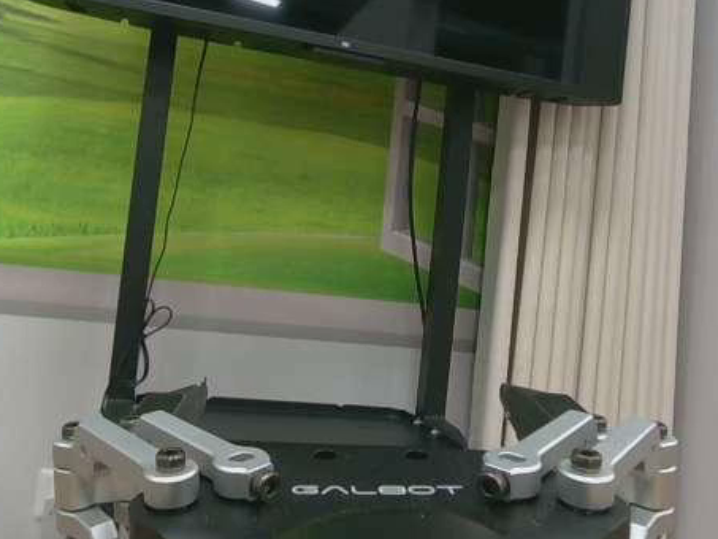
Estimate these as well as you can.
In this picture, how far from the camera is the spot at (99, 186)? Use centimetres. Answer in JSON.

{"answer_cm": 106.2}

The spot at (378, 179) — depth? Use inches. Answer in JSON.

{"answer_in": 46.8}

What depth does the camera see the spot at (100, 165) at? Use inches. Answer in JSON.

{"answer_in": 41.8}

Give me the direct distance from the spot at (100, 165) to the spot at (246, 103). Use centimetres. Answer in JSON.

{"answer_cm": 28.2}

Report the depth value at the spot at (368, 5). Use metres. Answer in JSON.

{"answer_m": 0.927}

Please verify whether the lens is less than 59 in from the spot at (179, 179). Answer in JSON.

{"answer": true}

